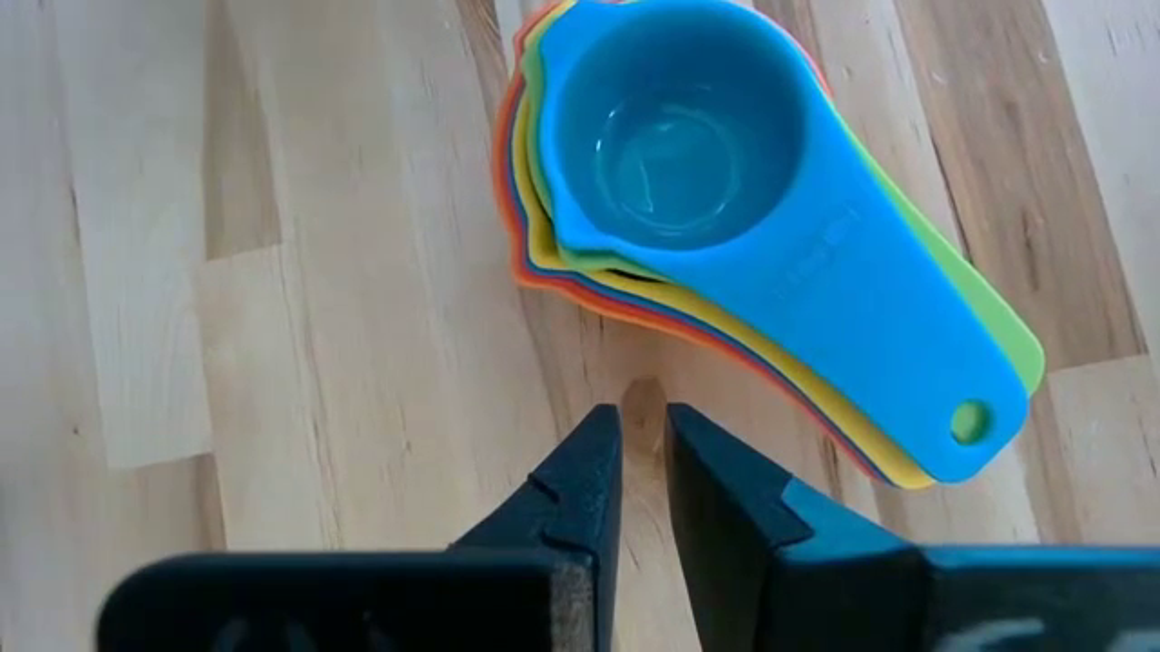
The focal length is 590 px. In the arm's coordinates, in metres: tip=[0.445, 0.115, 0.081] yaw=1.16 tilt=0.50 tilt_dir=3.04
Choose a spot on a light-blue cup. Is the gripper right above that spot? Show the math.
Light-blue cup: at (715, 187)
Spot straight below the gripper: (665, 416)
Gap right in the picture ≈ 0.015 m
Gap up in the picture ≈ 0.057 m
Picture right, in the arm's axes = (cos(yaw), sin(yaw)) = (cos(1.16), sin(1.16)) = (0.399, 0.917)
Picture up, in the arm's axes = (-sin(yaw), cos(yaw)) = (-0.917, 0.399)
Move = gap right × picture right + gap up × picture up = 0.015 × (0.399, 0.917) + 0.057 × (-0.917, 0.399) = (-0.046, 0.036) m
Target = tip + move = (0.445, 0.115) + (-0.046, 0.036) = (0.399, 0.151) m
Length of the move = √((-0.046)² + 0.036²) = 0.058 m
Lined up (within 0.02 m)? 0.058 ≥ 0.02, so no
